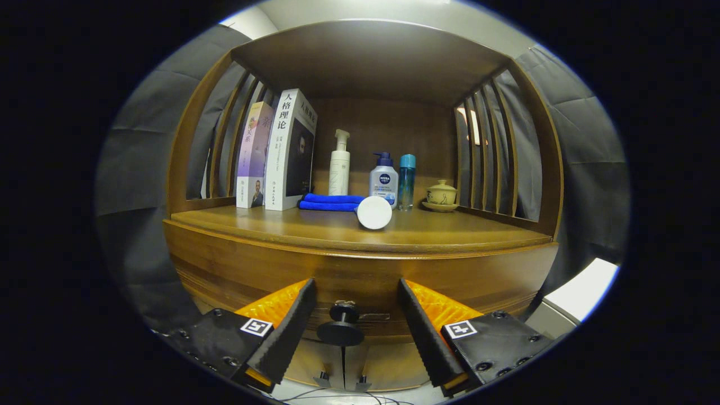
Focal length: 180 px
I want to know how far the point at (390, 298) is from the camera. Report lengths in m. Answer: Looks like 0.143 m.
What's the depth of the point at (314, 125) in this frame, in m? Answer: 0.407 m from the camera.
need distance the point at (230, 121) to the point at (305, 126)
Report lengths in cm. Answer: 16.8 cm or so.
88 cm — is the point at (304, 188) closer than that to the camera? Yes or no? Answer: Yes
